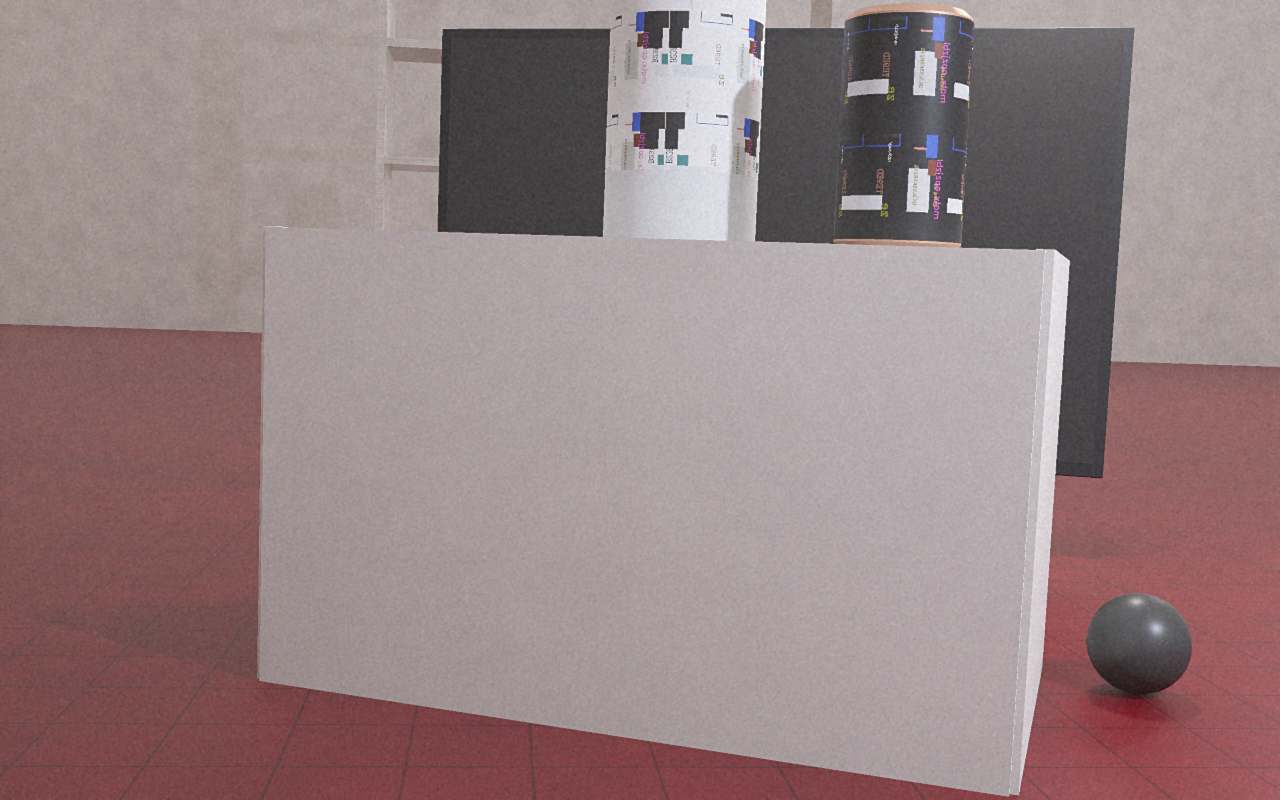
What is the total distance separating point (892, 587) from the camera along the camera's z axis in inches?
24.52

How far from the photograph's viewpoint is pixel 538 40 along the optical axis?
1.234 meters

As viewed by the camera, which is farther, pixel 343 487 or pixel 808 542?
pixel 343 487

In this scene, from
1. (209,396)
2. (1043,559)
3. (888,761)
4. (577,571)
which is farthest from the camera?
(209,396)

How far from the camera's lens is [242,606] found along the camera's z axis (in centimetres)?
89.5

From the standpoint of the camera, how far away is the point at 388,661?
0.711 m

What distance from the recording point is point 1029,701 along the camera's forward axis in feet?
2.181

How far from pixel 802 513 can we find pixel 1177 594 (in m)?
0.534

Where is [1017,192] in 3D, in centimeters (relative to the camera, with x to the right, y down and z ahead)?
(31.7, -17.4, 115.0)

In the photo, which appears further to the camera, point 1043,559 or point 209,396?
point 209,396

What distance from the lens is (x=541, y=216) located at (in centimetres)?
124.6

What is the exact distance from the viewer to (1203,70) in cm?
447.1

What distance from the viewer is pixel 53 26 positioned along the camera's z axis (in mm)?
4098

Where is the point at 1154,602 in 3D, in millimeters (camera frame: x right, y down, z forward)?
(288, 113, 766)

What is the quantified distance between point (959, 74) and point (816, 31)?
51.5cm

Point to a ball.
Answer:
[1139, 643]

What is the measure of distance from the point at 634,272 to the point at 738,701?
0.210 m

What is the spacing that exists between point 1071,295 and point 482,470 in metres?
0.649
